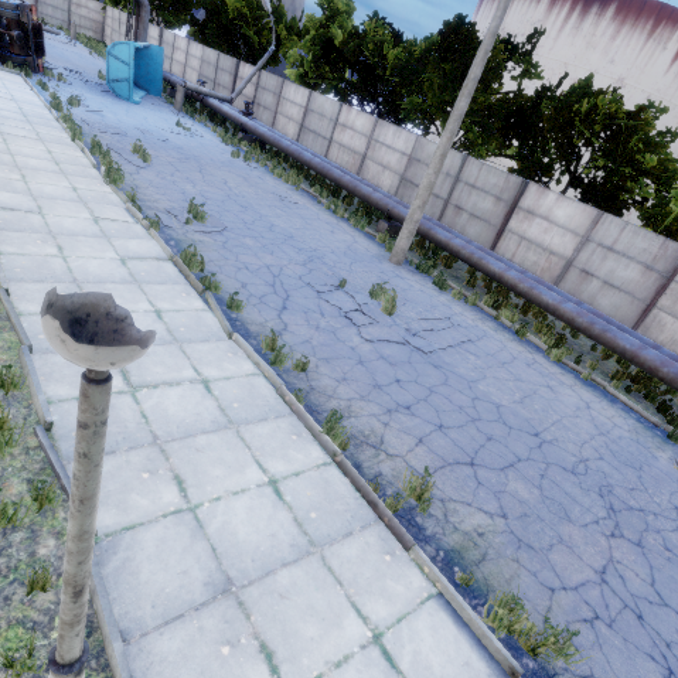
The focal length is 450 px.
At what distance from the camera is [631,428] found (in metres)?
10.3

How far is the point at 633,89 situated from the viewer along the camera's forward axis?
7313 centimetres

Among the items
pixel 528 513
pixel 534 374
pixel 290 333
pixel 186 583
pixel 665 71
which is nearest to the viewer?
pixel 186 583

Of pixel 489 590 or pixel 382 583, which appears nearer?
pixel 382 583

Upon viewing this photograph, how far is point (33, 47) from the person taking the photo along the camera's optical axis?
2131cm

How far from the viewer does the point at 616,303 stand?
14.8 metres

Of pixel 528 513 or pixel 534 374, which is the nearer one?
pixel 528 513

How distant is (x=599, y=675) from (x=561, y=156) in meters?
19.4

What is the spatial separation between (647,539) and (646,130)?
16960 mm

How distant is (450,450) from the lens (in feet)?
23.6

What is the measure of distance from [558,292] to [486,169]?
634 cm

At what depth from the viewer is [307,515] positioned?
5.17 m

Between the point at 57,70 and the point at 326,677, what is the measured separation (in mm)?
32542

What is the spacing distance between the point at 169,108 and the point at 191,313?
2497 centimetres

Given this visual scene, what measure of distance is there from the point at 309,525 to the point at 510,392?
6.27m

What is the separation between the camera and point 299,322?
9.27 m

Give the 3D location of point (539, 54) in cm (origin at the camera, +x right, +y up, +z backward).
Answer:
(3362, 4754, -7690)

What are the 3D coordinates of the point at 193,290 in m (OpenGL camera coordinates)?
(-2.86, 0.93, -8.88)

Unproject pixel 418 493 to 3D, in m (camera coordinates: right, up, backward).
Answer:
(1.04, -2.03, -5.90)

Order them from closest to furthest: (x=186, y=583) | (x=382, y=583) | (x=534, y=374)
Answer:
(x=186, y=583) → (x=382, y=583) → (x=534, y=374)

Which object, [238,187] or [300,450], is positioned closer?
[300,450]

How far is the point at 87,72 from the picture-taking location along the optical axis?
1123 inches

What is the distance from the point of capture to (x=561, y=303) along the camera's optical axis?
13.2m
